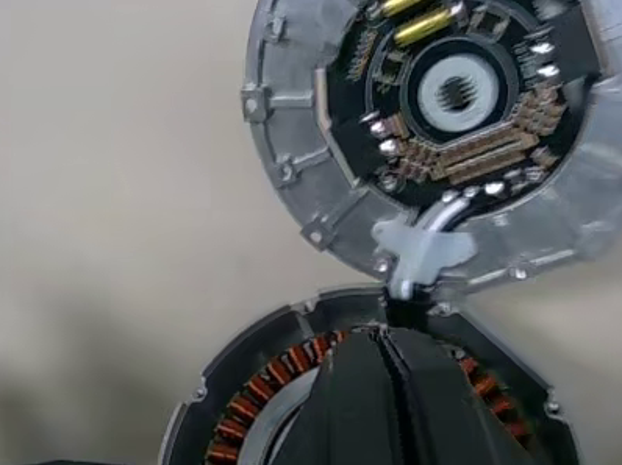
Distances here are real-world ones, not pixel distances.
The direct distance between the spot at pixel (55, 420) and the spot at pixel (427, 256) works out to 127 mm.
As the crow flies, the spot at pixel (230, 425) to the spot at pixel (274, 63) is 82 mm.
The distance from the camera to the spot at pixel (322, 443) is 67 mm.
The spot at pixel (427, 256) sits 139 mm from the camera.
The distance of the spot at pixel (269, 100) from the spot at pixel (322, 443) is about 88 mm.
